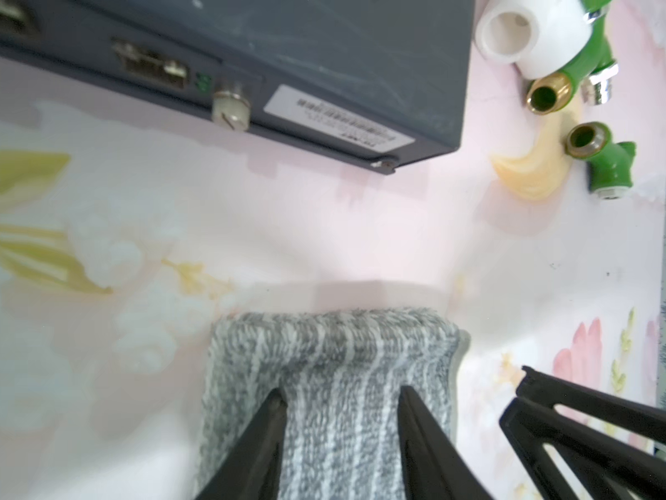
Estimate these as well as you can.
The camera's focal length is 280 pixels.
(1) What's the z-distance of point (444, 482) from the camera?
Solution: The camera is 0.059 metres from point (444, 482).
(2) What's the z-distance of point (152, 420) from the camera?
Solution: The camera is 0.094 metres from point (152, 420).
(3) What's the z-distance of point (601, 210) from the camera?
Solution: The camera is 0.241 metres from point (601, 210).
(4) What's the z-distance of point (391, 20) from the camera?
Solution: The camera is 0.077 metres from point (391, 20).
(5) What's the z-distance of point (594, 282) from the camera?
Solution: The camera is 0.240 metres from point (594, 282).
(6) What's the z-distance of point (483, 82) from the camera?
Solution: The camera is 0.159 metres from point (483, 82).
